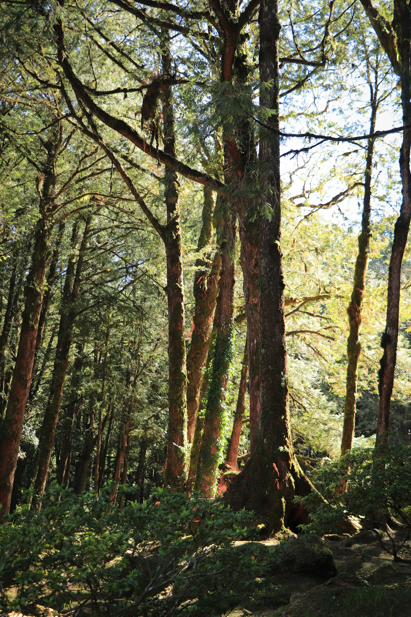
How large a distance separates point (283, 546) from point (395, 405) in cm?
3000

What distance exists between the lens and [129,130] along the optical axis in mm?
9086

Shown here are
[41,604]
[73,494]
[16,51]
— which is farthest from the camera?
[16,51]

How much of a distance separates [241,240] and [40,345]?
1170cm

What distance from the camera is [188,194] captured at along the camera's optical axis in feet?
43.2

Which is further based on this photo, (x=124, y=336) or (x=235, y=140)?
(x=124, y=336)

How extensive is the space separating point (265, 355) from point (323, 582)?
9.55 feet

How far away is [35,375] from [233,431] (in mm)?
7984

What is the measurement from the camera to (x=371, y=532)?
638cm

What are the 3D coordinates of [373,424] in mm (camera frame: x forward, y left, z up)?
(28406, -10368, -7145)

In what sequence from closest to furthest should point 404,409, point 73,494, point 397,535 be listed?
point 73,494
point 397,535
point 404,409

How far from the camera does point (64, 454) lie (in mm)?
21031

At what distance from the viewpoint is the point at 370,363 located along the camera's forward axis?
1452 cm

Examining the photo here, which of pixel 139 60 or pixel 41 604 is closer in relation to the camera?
pixel 41 604

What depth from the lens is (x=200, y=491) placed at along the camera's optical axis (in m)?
3.95

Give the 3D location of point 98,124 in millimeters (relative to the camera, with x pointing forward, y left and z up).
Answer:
(12062, 2797, 4812)

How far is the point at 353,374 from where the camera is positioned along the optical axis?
1105cm

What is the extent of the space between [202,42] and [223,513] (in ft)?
29.1

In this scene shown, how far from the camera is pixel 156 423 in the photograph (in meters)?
19.6

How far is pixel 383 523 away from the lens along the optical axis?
6.79 meters

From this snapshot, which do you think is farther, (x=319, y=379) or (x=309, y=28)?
(x=319, y=379)

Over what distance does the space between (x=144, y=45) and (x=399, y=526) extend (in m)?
10.9

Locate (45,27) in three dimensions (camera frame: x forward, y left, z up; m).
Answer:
(8.27, 2.87, 5.05)
